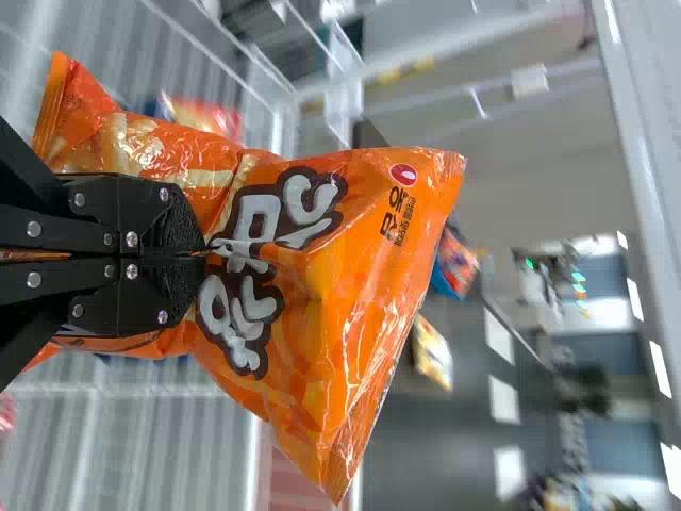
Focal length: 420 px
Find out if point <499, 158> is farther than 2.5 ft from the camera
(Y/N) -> Y.
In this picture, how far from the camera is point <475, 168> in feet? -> 5.2
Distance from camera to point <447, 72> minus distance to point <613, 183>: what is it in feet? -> 1.0
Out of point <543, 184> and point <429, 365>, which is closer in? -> point <429, 365>
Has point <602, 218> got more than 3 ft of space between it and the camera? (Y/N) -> Y.
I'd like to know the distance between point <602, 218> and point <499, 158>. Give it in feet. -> 1.9
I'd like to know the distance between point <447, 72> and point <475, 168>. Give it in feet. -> 1.7
